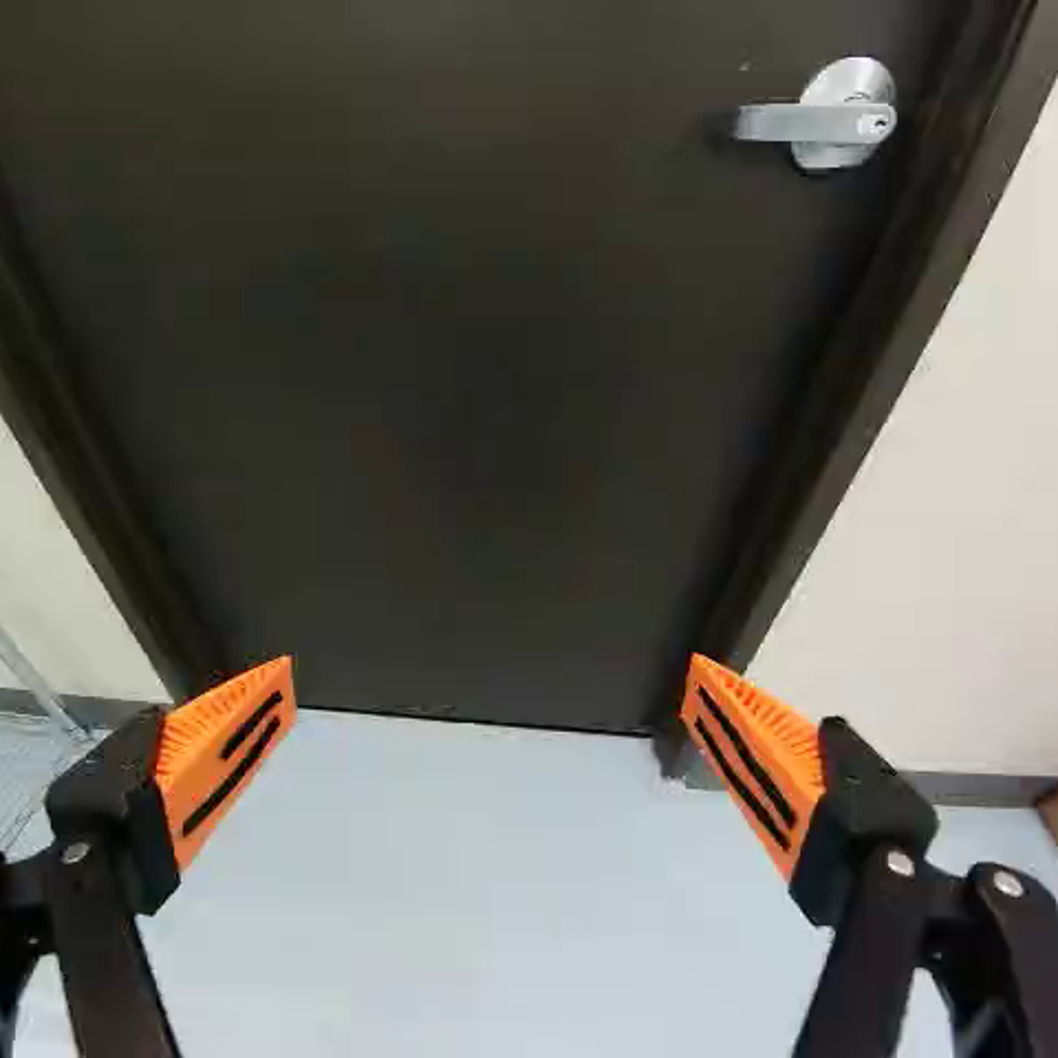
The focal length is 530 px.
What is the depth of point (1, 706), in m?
1.046
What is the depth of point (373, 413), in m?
0.668
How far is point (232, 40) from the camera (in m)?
0.447
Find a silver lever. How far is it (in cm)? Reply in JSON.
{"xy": [840, 120], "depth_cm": 39.8}
